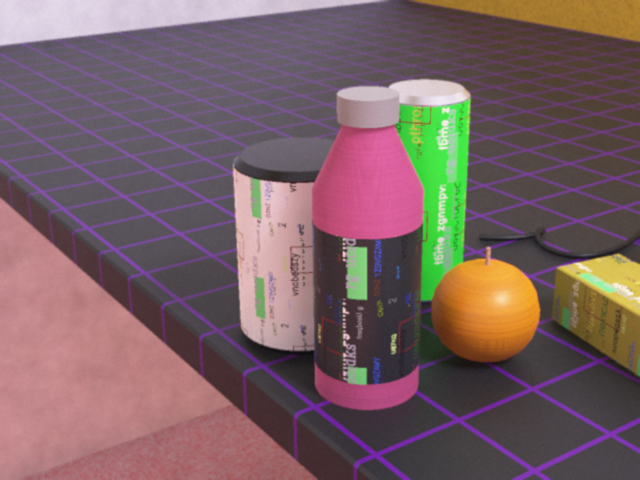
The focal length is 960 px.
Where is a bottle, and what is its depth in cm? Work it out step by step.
Location: (367, 257)
Opposite edges: (367, 86), (367, 409)
Span in the image = 409 - 86 = 323 px
True span ~ 16.4 cm
Depth = focal length * true span / span in the image = 960 * 16.4 / 323 = 48.7 cm
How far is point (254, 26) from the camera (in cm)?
158.2
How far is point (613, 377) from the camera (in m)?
0.523
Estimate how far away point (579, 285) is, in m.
0.557
